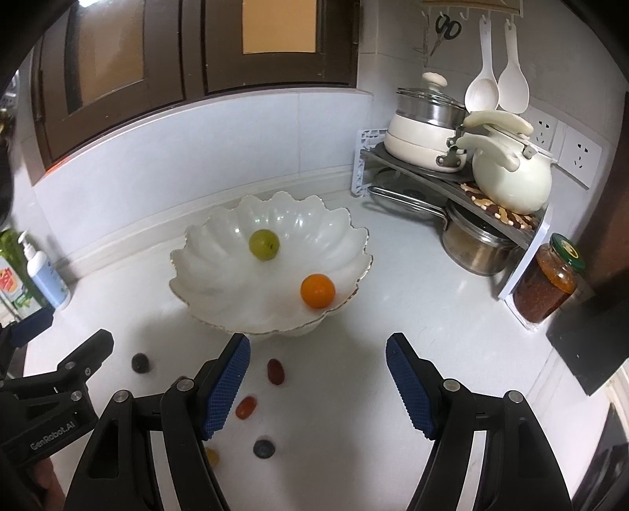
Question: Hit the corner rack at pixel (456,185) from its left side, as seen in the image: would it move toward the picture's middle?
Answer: no

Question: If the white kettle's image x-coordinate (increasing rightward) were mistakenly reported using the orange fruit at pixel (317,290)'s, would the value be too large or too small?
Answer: too small

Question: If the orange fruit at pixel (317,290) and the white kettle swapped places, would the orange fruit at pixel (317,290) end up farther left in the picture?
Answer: no

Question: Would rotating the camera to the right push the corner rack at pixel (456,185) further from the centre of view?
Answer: no

